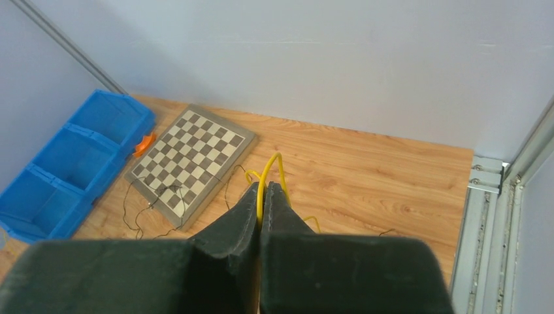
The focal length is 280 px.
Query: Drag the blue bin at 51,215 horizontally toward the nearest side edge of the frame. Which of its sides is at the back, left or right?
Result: right
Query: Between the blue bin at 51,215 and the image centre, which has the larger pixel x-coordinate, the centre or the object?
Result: the centre
